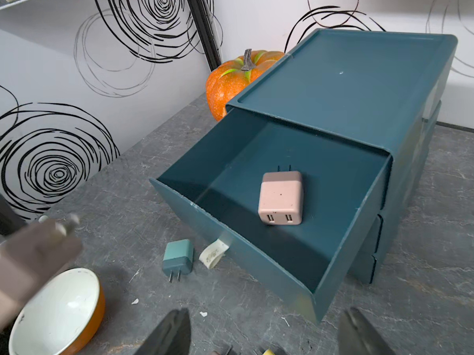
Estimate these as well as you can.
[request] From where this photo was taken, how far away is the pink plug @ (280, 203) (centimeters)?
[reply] approx. 25 cm
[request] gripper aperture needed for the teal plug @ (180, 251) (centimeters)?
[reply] approx. 5 cm
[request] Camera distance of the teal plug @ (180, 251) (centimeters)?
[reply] approx. 42 cm
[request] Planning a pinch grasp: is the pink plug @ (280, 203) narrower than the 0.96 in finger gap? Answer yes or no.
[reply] no
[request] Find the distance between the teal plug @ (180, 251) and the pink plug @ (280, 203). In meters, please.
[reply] approx. 0.25 m
